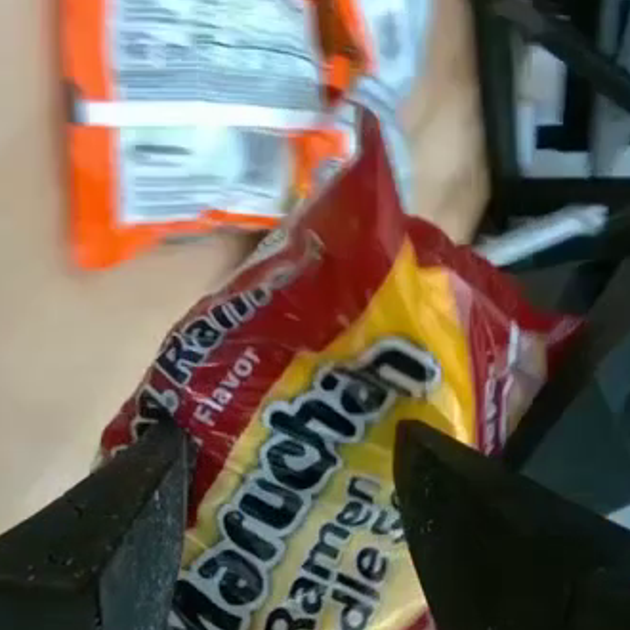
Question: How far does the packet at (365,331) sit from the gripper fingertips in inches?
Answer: approx. 0.9 inches

